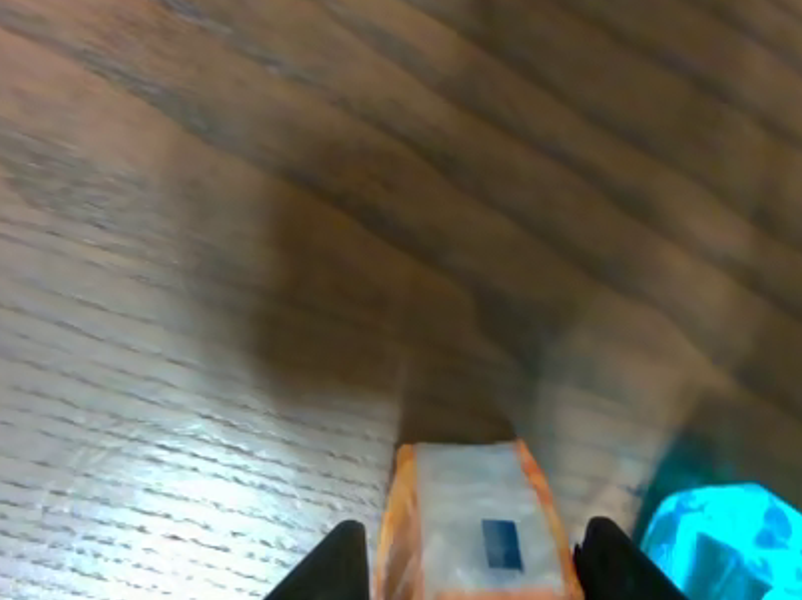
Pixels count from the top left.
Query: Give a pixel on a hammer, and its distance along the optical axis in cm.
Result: hammer not found
Query: Determine whether the box located at (x=487, y=567) is within 3.7 cm of the end-effector fingertips. Answer yes or no.
Result: yes
